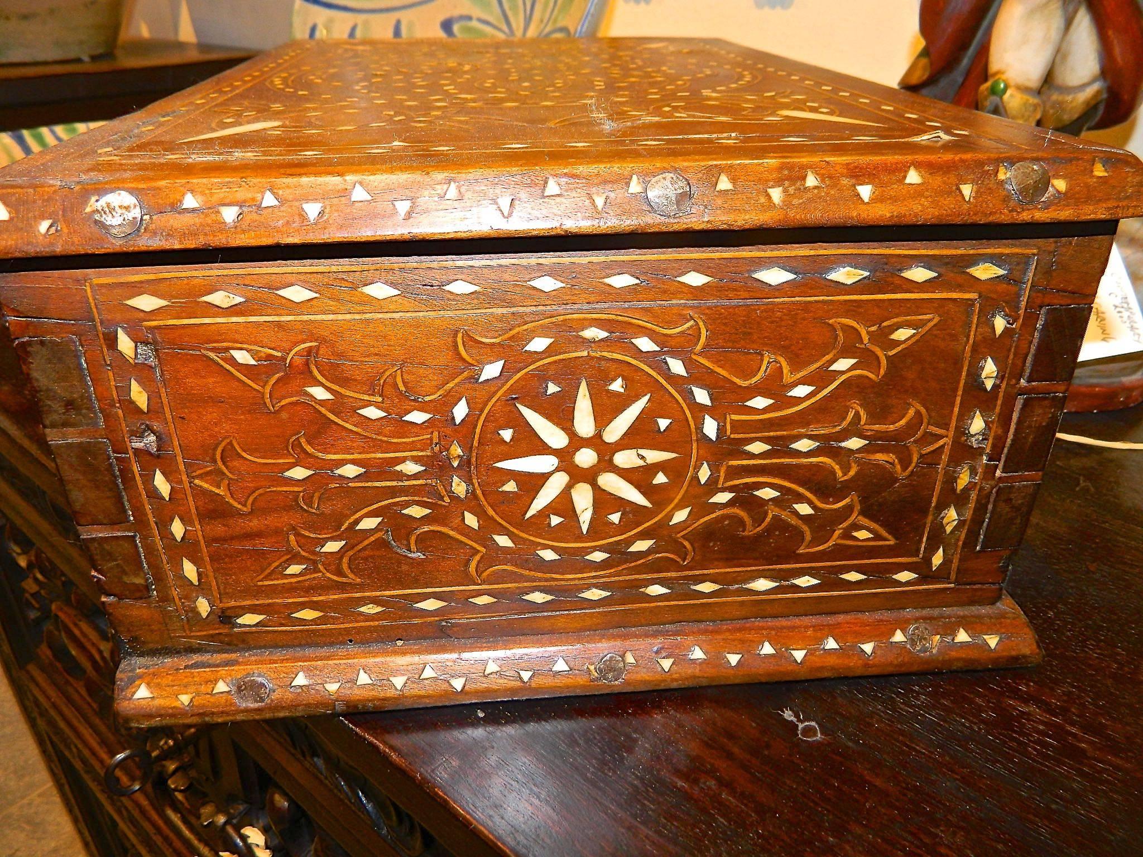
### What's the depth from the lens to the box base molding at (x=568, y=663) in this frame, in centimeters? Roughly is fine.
The depth of the box base molding at (x=568, y=663) is 39 cm.

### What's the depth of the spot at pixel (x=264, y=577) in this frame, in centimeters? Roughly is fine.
The depth of the spot at pixel (x=264, y=577) is 38 cm.

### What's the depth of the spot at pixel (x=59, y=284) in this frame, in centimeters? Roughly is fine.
The depth of the spot at pixel (x=59, y=284) is 33 cm.

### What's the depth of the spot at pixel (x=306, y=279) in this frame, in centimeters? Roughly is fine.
The depth of the spot at pixel (x=306, y=279) is 33 cm.

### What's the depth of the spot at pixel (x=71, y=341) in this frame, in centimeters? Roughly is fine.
The depth of the spot at pixel (x=71, y=341) is 34 cm.

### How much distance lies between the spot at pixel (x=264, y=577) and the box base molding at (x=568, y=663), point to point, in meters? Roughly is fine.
The Euclidean distance from the spot at pixel (x=264, y=577) to the box base molding at (x=568, y=663) measures 0.11 m.

